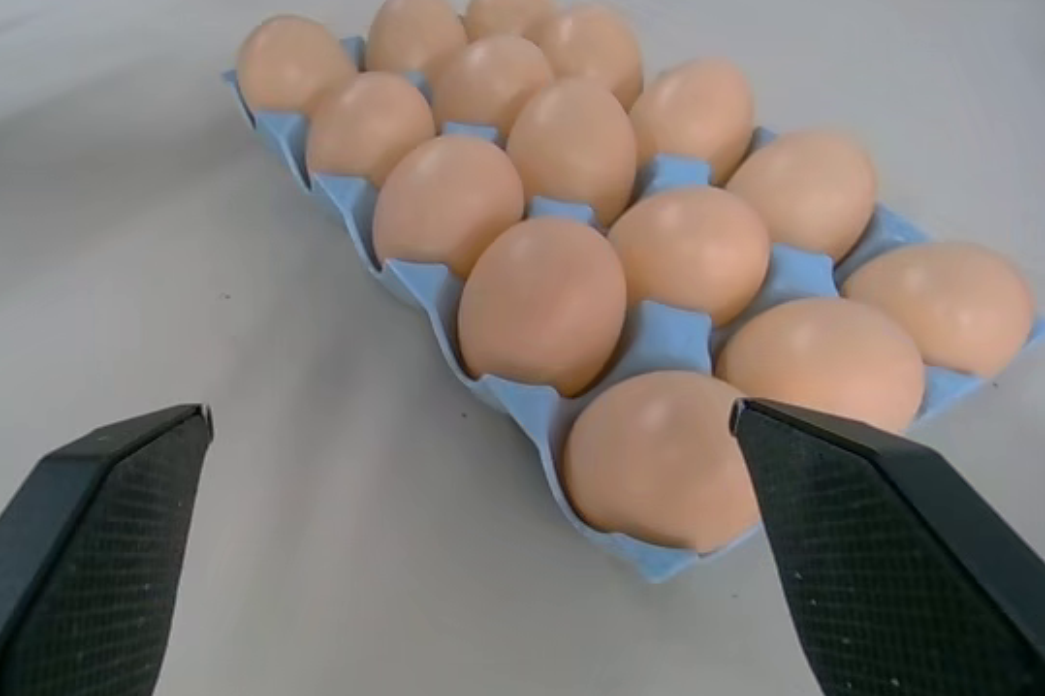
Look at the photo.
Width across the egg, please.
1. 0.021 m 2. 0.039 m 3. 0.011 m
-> 2
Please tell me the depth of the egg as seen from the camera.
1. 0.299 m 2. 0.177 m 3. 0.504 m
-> 2
